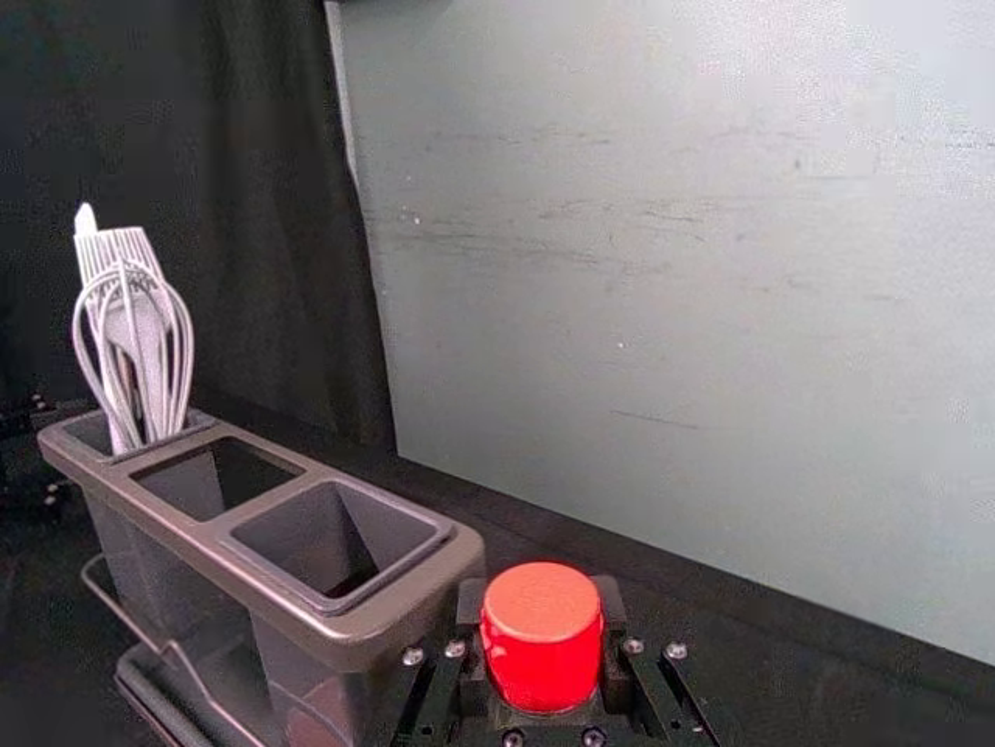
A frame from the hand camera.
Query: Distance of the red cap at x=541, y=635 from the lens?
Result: 12.5cm
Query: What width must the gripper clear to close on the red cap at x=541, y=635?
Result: 2.6cm
